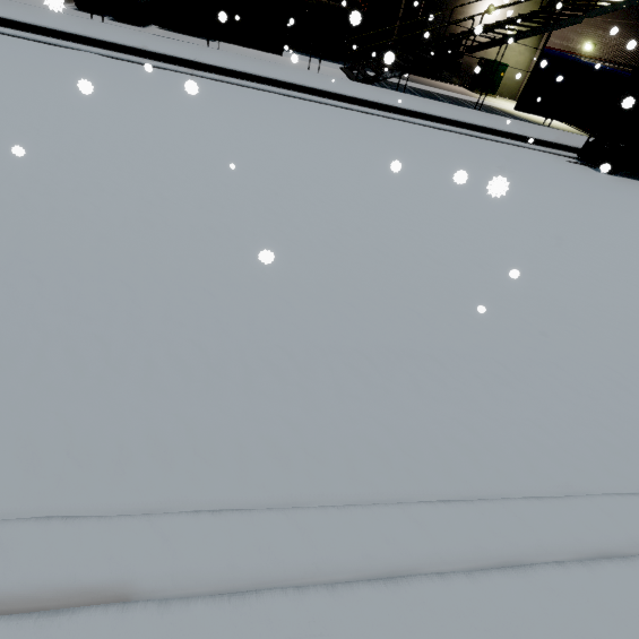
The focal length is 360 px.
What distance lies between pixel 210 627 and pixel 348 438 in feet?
4.08

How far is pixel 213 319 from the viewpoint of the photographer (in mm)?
2918

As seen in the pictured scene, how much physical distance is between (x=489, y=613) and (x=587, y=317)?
3.77m

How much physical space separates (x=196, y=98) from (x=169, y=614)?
8849 millimetres

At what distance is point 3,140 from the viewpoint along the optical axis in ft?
15.0

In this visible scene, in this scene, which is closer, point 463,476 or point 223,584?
point 223,584

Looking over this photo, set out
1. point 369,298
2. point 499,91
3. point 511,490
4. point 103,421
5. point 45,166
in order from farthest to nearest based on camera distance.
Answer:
point 499,91
point 45,166
point 369,298
point 511,490
point 103,421

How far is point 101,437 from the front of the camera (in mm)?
2042

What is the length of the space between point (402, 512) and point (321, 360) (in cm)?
122

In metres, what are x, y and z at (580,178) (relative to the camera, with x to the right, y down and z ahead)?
(7.06, -3.81, 9.69)

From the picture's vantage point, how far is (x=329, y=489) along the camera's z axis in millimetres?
2063

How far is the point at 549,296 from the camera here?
431cm

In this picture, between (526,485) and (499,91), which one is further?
(499,91)

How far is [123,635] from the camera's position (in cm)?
123

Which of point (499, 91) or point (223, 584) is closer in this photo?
point (223, 584)

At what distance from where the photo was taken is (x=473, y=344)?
333cm

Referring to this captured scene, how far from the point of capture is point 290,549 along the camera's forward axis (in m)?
1.72

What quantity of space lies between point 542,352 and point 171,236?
3.83 meters

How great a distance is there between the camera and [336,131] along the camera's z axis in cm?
808

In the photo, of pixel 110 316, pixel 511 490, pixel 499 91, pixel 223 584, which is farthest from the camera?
pixel 499 91

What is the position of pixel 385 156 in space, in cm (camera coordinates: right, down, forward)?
(134, -330, 741)

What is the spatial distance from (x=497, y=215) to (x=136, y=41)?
1021cm

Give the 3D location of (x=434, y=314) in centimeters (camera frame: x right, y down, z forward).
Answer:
(114, -4, 355)
